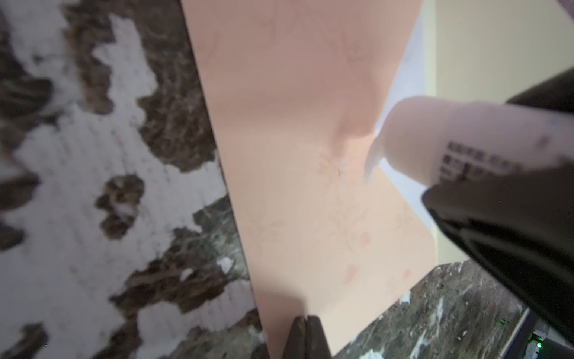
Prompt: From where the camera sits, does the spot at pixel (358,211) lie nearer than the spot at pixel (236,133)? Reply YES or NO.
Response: NO.

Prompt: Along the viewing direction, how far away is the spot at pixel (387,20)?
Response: 0.10 meters.

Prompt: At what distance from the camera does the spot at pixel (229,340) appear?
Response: 0.08 meters.

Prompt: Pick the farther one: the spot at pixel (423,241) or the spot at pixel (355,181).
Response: The spot at pixel (423,241).

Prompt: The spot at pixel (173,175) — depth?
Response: 0.07 meters.

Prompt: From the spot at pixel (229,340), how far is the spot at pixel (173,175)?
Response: 0.05 meters.

